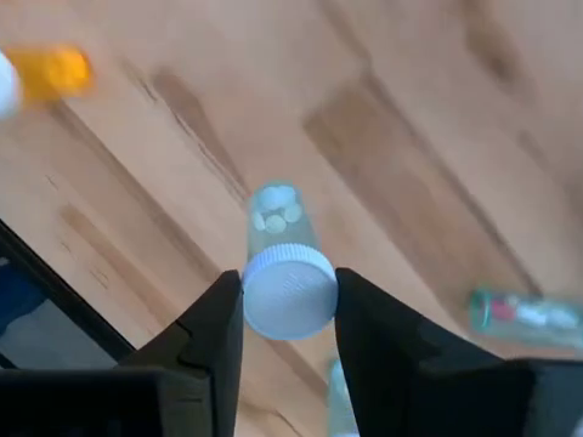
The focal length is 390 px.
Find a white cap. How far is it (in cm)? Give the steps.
Position in the image: (290, 287)
Endpoints: (290, 244), (290, 339)
Size in pixels = 339 - 244 = 95 px
True size ≈ 2.5 cm
Depth = focal length · true size / size in pixels = 390 · 2.5 / 95 = 10.3 cm
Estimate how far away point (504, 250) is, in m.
0.195
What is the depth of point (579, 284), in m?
0.195
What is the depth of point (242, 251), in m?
0.223
